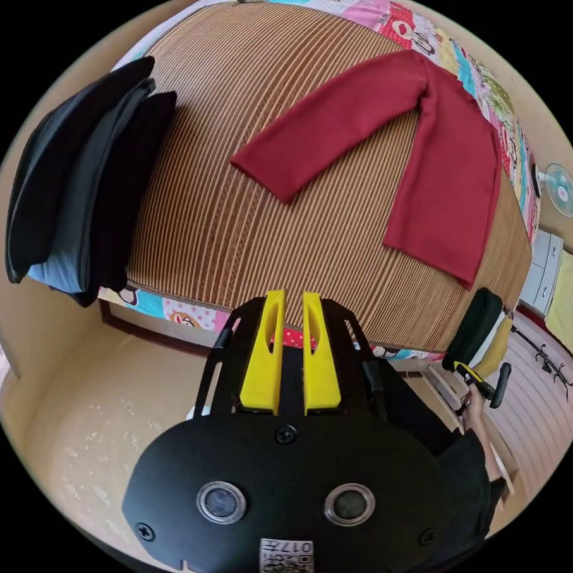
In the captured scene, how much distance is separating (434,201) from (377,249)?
172 mm

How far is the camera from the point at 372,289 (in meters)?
0.317

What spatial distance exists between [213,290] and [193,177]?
18.1 cm

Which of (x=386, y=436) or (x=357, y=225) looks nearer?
(x=386, y=436)

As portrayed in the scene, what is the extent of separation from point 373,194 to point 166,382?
3.614ft

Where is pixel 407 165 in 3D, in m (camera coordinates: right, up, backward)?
(0.213, 0.222, -0.231)

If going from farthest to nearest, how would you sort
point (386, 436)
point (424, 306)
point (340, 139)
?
point (424, 306), point (340, 139), point (386, 436)

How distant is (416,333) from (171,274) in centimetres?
58.0

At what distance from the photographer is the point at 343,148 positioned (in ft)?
0.699

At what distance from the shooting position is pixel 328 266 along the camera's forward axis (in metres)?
0.288

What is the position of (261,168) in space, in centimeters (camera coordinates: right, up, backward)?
(-3.5, 16.0, -21.2)

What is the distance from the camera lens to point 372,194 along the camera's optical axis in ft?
0.823

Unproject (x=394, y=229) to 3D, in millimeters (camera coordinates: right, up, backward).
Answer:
(182, 100, -259)

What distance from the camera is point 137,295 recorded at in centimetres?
26.7

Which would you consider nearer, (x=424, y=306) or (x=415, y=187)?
(x=415, y=187)

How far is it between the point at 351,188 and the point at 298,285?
18.1 cm

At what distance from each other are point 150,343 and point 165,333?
0.128 meters

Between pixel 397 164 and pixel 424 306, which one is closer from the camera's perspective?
pixel 397 164

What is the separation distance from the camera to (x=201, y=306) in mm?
289

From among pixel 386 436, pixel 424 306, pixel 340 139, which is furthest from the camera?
pixel 424 306

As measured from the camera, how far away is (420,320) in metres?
0.379

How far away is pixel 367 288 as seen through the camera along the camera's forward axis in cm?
31.5

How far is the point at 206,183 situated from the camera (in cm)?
22.1
